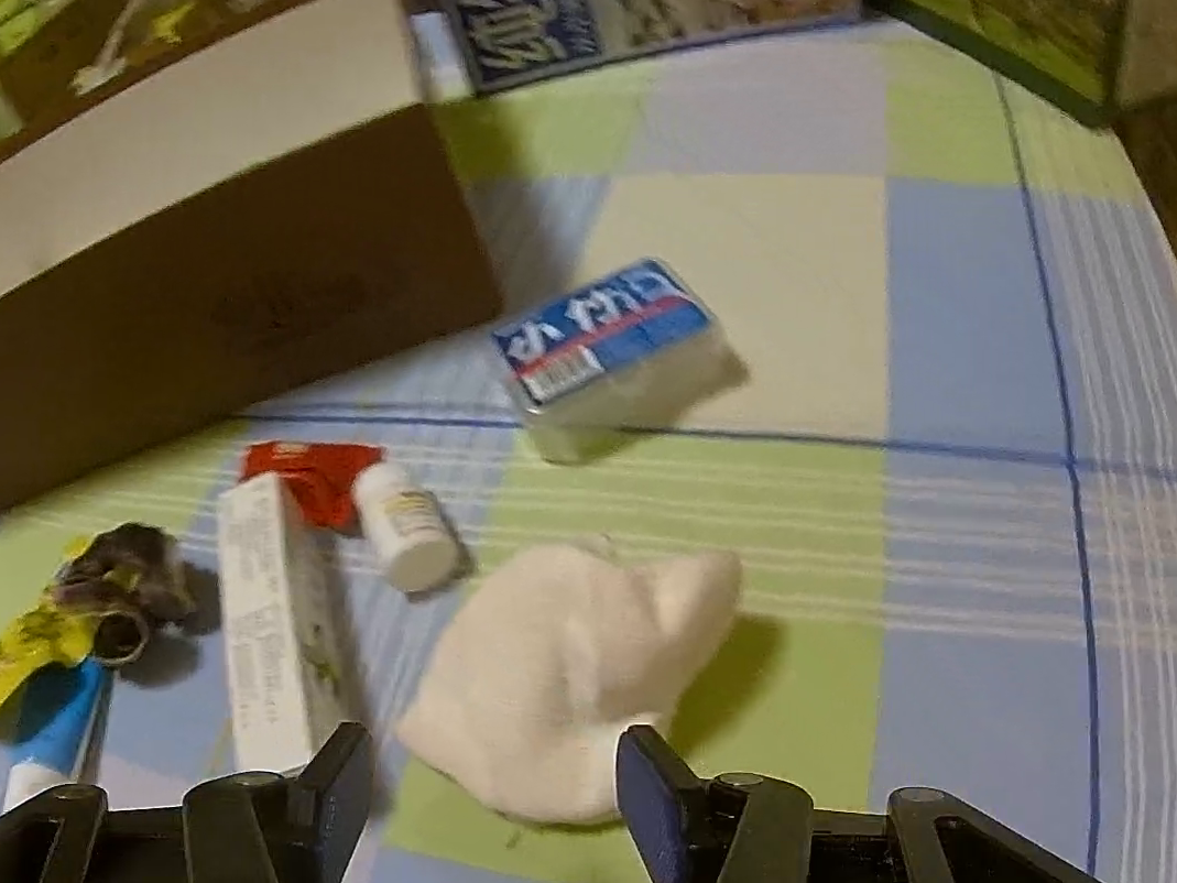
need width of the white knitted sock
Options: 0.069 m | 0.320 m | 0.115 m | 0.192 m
0.069 m
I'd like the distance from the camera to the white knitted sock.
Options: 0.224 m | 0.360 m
0.224 m
